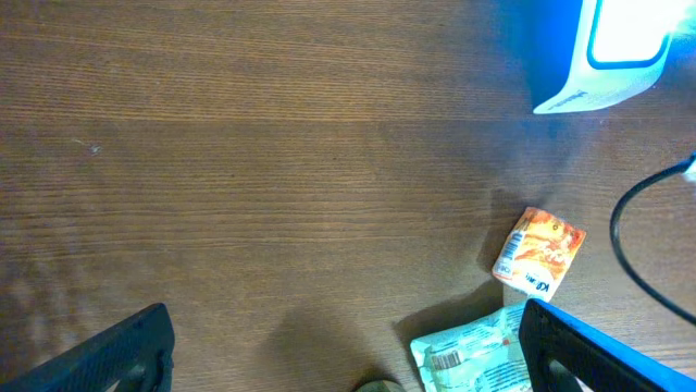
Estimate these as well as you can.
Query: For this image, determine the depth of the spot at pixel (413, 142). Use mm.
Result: 322 millimetres.
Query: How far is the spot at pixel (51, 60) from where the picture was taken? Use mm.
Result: 270 millimetres.
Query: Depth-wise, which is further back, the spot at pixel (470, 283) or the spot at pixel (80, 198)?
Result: The spot at pixel (470, 283).
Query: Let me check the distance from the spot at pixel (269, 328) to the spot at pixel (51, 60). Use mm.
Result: 275 millimetres.
